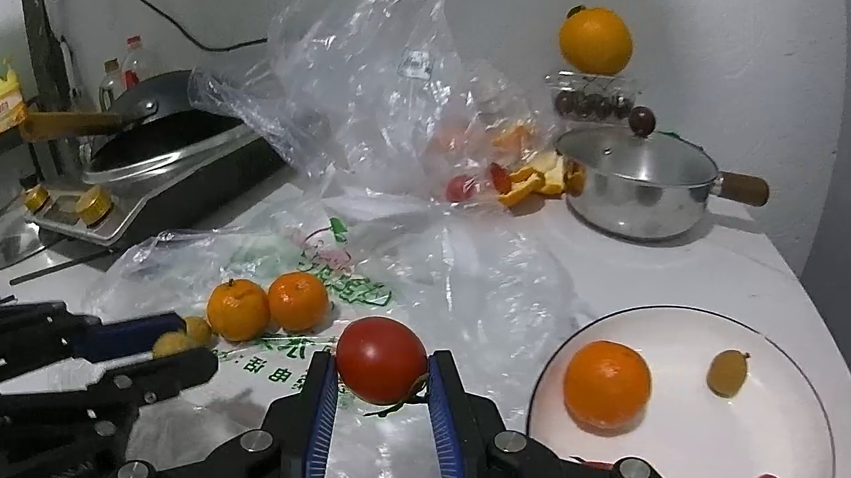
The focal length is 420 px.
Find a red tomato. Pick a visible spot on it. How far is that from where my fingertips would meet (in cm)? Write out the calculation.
Where the fingertips would meet: pixel (383, 367), depth ≈ 12.9 cm
Red tomato: pixel (380, 367), depth ≈ 11.0 cm
Ahead = object depth - fingertip depth = 11.0 - 12.9 = -1.9 cm
Right of the fingertips ≈ -0.1 cm
Down from the fingertips ≈ -0.5 cm
Total distance = sqrt(ahead^2 + right^2 + down^2) = sqrt((-1.9)^2 + (-0.1)^2 + (-0.5)^2) = 2.0 cm
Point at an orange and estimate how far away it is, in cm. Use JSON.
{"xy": [596, 40], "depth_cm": 39.6}
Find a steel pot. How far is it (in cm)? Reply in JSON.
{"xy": [637, 194], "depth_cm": 29.6}
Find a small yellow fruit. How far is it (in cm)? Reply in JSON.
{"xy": [728, 373], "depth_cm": 15.9}
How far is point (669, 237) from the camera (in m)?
0.32
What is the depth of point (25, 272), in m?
0.42
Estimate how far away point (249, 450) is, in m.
0.07
